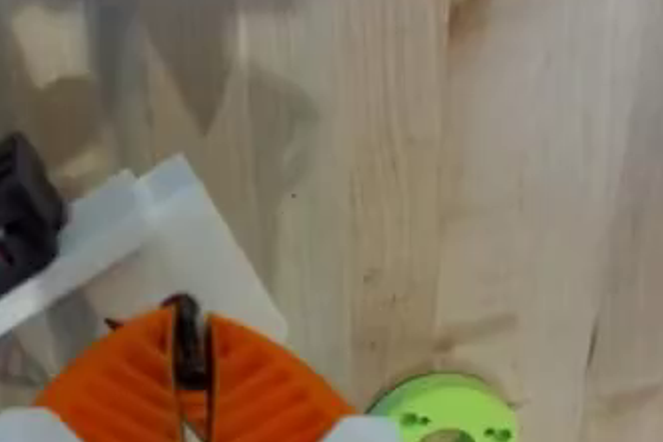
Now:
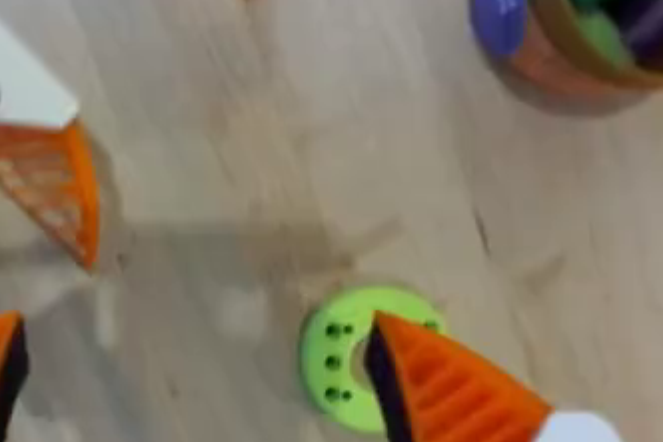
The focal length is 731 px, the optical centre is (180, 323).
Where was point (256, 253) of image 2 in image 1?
[356, 316]
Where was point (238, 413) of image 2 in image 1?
out of view
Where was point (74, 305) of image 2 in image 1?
hidden
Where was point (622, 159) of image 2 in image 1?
out of view
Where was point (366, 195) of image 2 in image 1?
[493, 285]
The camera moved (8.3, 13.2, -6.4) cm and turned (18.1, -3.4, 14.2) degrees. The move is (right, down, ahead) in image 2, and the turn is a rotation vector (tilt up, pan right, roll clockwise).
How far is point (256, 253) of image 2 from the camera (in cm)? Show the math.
Match in image 1: (356, 316)
Lens distortion: small
Without the rotation = (356, 316) rotated by (-18.1, 3.4, -14.2) degrees = (432, 501)
Disparity in y = 501 − 253 = 248 px
Pixels from centre = 501 − 323 = 178 px
Depth = (focal length × move down − pixels from centre × move ahead) / disparity = (731 × 13.2 − 178 × (-6.4)) / 248 = (9649.2 − (-1139.2)) / 248 = 10788.4 / 248 = 43.5 cm
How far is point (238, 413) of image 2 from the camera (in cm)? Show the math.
Match in image 1: out of view, so can't triangulate
Estimated depth ≈ 44.7 cm
